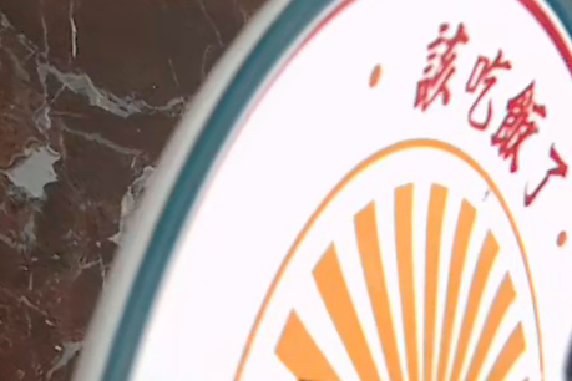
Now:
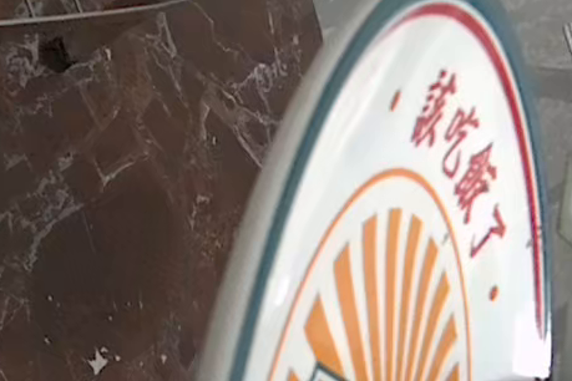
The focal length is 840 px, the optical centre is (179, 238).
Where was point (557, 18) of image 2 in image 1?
out of view
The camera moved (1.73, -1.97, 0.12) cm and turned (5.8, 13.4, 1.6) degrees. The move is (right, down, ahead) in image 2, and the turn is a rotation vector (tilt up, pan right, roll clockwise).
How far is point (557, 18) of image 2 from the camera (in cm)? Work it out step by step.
In image 1: out of view, so can't triangulate
Estimated depth ~ 71.2 cm
